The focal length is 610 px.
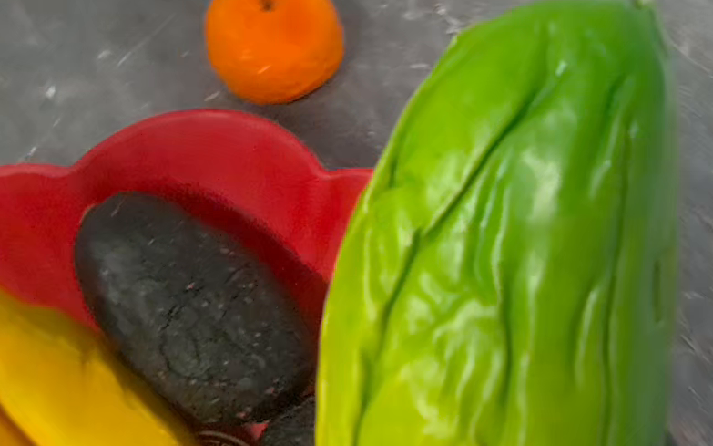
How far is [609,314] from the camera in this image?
0.073m

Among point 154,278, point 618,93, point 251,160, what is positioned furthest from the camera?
point 251,160

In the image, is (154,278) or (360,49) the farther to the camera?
(360,49)

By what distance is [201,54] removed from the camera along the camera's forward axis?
1.073 ft

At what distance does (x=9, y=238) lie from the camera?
9.98 inches

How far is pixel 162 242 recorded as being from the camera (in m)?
0.230

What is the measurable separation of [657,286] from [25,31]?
0.339m

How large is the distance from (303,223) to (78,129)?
4.91 inches

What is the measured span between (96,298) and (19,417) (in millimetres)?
36

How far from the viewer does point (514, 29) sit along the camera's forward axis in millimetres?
77

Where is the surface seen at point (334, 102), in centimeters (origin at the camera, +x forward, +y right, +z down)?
(31.4, -0.9, -5.8)

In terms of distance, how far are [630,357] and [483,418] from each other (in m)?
0.020

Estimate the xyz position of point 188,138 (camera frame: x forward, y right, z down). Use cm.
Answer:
(25.5, -6.2, -3.3)

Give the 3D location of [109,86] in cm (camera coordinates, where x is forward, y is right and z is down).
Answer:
(32.0, -11.4, -6.4)

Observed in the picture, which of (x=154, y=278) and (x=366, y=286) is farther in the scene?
(x=154, y=278)

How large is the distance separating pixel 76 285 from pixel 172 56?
119mm

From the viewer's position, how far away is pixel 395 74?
0.319 m

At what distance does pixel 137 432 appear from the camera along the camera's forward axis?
22.6cm

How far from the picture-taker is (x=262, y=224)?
26.4cm

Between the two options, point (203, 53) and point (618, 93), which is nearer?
point (618, 93)

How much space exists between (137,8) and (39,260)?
0.142m

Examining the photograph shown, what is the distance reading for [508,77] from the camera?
75 mm

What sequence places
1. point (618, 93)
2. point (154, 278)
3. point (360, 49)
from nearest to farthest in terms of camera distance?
point (618, 93) → point (154, 278) → point (360, 49)
